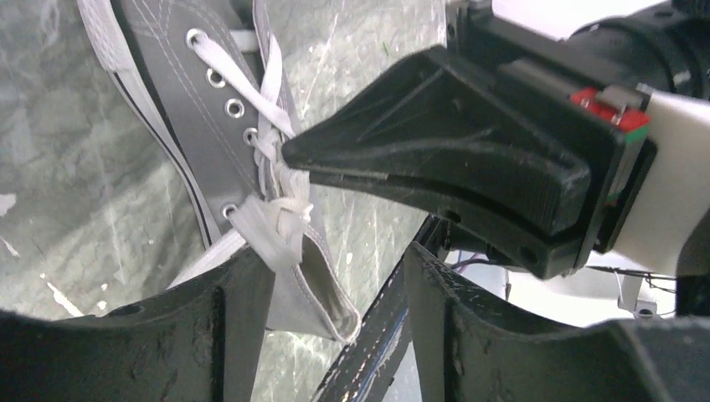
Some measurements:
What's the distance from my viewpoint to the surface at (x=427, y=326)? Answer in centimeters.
10.1
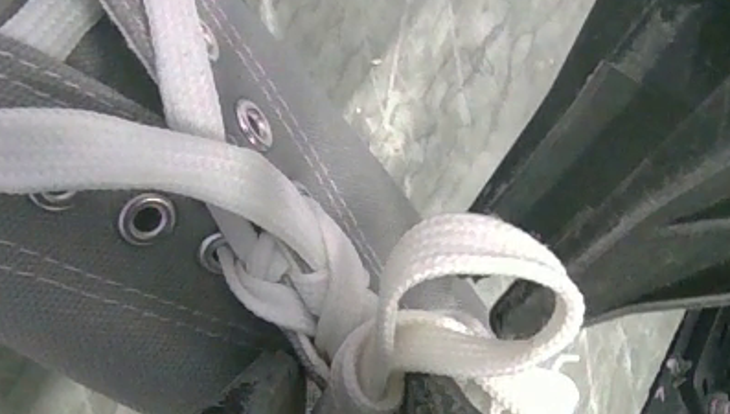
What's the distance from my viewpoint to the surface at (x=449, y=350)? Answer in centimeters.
12.3
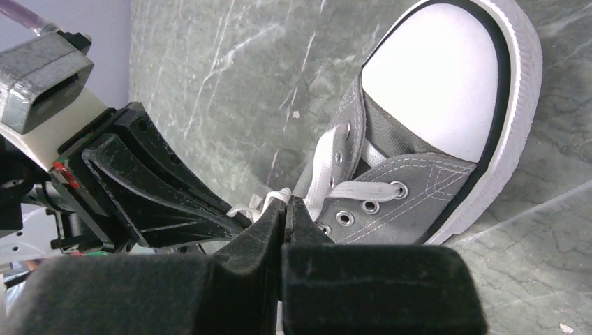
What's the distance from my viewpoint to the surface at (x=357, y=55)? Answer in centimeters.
19.7
